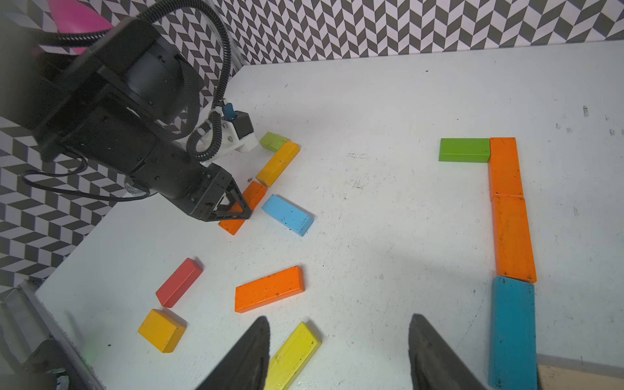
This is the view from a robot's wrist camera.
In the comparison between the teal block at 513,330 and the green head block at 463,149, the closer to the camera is the teal block.
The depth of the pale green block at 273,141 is 431 mm.
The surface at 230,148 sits 305 mm from the camera.
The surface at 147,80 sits 197 mm from the camera.
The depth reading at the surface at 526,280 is 202 mm.
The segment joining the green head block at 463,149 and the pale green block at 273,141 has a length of 323 mm.
